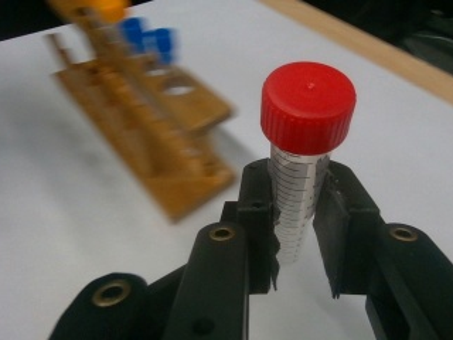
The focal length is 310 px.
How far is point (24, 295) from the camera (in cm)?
20.7
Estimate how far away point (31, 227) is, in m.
0.238
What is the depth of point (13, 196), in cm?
25.5
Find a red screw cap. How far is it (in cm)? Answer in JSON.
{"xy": [309, 95], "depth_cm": 5.6}
